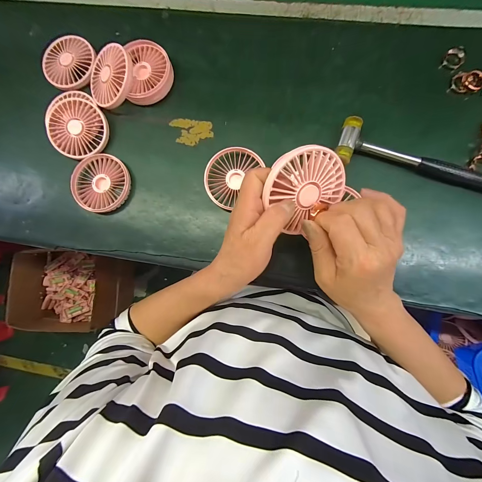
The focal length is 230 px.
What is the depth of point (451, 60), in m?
0.317
